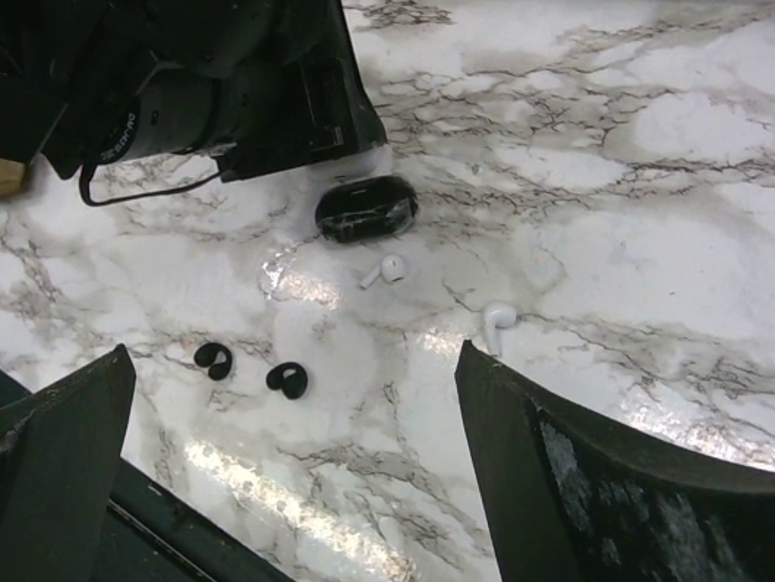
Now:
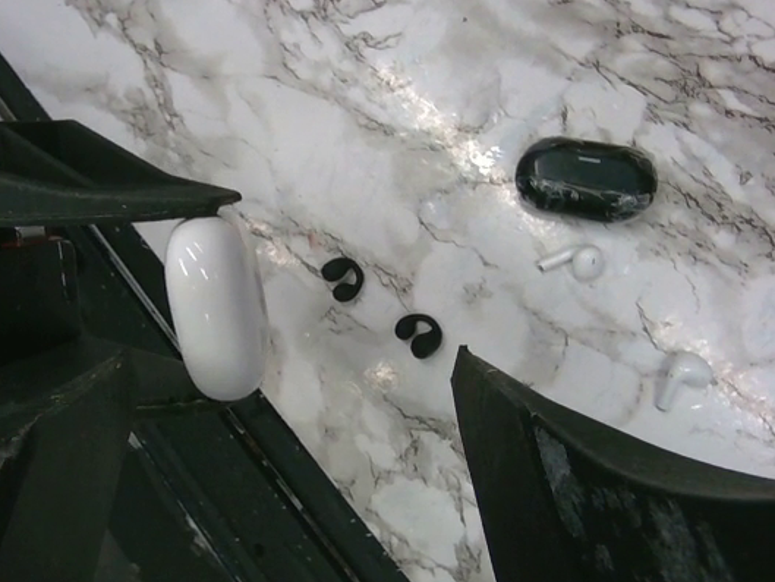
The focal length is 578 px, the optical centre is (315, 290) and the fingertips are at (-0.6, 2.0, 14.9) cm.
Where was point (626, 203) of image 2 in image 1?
[395, 210]
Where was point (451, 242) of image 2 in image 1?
[291, 298]
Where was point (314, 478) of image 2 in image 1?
[245, 564]
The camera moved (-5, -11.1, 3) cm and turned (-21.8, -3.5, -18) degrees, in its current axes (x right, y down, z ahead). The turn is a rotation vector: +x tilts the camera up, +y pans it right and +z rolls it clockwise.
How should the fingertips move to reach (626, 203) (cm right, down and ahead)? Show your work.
Match in image 1: (395, 210)
Lens distortion: small
Corrected for the turn = (395, 210) rotated by (21.8, 3.5, 18) degrees = (506, 3)
Disparity in y = 3 - 203 = -200 px
Pixels from centre = 3 - 290 = -287 px
Depth = (focal length * move down - pixels from centre * move ahead) / disparity = (578 * (-11.1) - (-287) * 3) / (-200) = (-6415.8 - (-861)) / (-200) = -5554.8 / (-200) = 27.8 cm
Right of the camera ~ 15.1 cm
Down from the camera ~ -4.3 cm
Offset = (right, down, depth) - fingertips = (15.1, -4.3, 27.8) - (-0.6, 2.0, 14.9) = (15.7, -6.3, 12.9) cm
Between the fingers? no
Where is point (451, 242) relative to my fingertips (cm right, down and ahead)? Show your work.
Match in image 1: (291, 298)
Lens distortion: small
Corrected for the turn = (291, 298) rotated by (21.8, 3.5, 18) degrees = (361, 69)
Disparity in y = 69 - 242 = -173 px
Pixels from centre = 69 - 290 = -221 px
Depth = (focal length * move down - pixels from centre * move ahead) / disparity = (578 * (-11.1) - (-221) * 3) / (-173) = (-6415.8 - (-663)) / (-173) = -5752.8 / (-173) = 33.3 cm
Right of the camera = (x - centre x) * depth / focal length = (451 - 315) * 33.3 / 578 = 7.8 cm
Down from the camera = (y - centre y) * depth / focal length = (242 - 290) * 33.3 / 578 = -2.8 cm
Offset = (right, down, depth) - fingertips = (7.8, -2.8, 33.3) - (-0.6, 2.0, 14.9) = (8.4, -4.8, 18.4) cm
Between the fingers? no
